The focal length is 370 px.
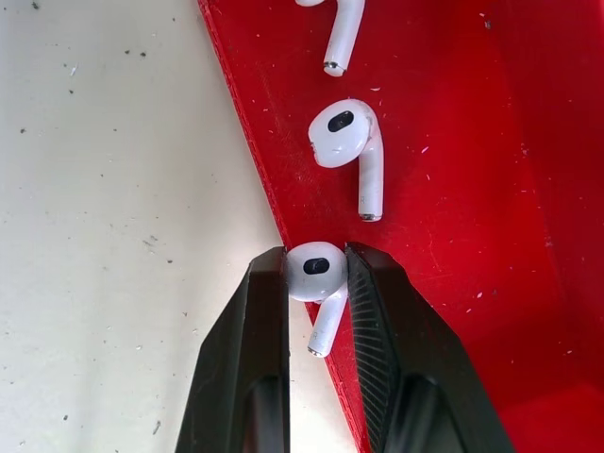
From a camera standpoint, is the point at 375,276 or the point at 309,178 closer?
the point at 375,276

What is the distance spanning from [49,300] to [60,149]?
4.9 cm

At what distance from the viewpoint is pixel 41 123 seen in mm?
111

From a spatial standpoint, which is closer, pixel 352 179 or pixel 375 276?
pixel 375 276

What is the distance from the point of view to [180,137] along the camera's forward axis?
0.367ft

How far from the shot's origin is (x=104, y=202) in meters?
0.115

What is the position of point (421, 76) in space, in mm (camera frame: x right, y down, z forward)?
(35, -42, 103)

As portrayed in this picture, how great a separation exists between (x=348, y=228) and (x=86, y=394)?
0.347 ft

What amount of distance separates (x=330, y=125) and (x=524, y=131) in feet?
0.198

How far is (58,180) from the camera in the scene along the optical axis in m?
0.114

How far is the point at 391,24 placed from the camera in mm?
101

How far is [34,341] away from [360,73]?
5.26 inches

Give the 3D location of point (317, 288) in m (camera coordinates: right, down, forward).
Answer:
(0.005, 0.016, 0.094)

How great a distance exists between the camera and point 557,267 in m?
0.113

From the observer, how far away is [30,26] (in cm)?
10.7

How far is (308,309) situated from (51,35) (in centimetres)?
11.0

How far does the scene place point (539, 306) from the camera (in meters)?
0.115

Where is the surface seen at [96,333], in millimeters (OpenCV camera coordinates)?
(-67, 36, 124)

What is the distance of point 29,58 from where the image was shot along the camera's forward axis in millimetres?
109

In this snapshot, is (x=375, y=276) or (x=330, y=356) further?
(x=330, y=356)

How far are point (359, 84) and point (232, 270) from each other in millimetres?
67
